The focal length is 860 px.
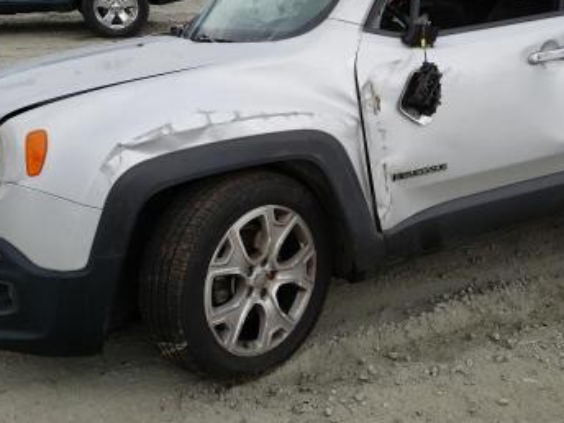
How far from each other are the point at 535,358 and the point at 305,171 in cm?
117

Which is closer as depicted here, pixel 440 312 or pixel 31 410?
pixel 31 410

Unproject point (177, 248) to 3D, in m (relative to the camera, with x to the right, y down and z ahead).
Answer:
(-0.34, 0.12, 2.88)

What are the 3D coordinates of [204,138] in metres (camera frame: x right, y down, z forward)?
(-0.26, -0.24, 2.88)

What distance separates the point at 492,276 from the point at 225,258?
1.57 meters

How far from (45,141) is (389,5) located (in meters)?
1.35

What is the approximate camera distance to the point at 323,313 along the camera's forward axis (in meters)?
3.73

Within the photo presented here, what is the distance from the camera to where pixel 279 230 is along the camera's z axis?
3071mm

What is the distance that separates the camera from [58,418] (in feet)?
10.1

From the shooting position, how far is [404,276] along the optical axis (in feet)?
13.3

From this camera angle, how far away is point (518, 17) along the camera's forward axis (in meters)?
3.45

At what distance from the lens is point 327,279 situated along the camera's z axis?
3243 millimetres

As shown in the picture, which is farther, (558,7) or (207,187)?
(558,7)

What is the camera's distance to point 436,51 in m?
3.20

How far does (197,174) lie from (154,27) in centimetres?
942

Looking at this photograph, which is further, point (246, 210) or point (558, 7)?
point (558, 7)

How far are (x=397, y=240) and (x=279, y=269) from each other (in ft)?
1.53

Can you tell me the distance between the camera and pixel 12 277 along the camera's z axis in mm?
2881

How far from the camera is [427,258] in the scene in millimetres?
4231

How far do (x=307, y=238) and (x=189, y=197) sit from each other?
469 mm

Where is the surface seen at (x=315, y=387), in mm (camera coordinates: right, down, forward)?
(126, 638, 3191)
